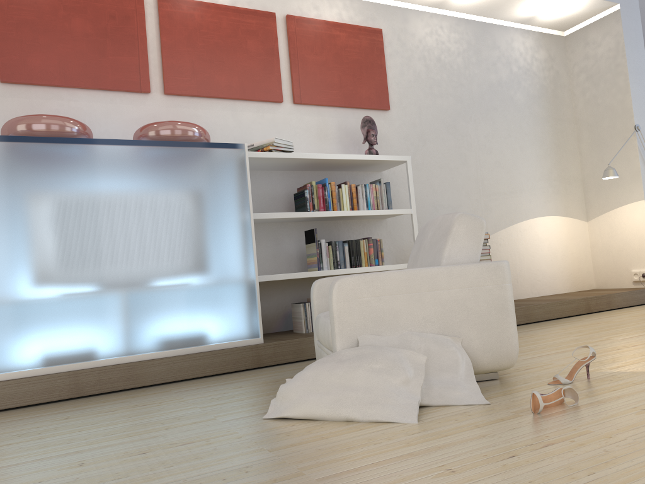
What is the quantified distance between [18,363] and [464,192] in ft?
13.9

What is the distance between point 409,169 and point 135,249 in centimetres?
243

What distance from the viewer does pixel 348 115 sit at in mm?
5146

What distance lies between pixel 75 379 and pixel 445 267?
87.1 inches

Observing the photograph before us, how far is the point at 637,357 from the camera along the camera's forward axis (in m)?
2.98

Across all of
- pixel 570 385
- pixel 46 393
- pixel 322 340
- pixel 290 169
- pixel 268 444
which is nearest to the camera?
pixel 268 444

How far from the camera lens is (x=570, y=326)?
4.53 m

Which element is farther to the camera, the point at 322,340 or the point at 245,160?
the point at 245,160

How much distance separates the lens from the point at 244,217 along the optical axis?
3857 mm

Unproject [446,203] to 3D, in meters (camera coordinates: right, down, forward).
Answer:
(1.24, -0.38, 5.58)

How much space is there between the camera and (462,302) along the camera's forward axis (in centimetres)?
262

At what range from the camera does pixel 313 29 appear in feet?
16.5

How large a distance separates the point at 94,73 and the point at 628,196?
17.8ft

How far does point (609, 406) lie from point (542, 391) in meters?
0.35

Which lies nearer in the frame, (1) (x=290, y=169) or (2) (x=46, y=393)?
(2) (x=46, y=393)

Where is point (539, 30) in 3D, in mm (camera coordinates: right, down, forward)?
(2513, -2447, 6469)

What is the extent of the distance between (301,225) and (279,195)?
32cm

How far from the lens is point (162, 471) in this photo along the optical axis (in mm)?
1802

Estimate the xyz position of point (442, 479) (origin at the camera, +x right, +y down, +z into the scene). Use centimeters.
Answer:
(33, 64, 152)

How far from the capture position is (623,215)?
6.12 meters

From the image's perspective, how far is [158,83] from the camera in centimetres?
436

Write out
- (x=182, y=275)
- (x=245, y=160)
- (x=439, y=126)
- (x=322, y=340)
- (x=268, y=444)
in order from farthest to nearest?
1. (x=439, y=126)
2. (x=245, y=160)
3. (x=182, y=275)
4. (x=322, y=340)
5. (x=268, y=444)
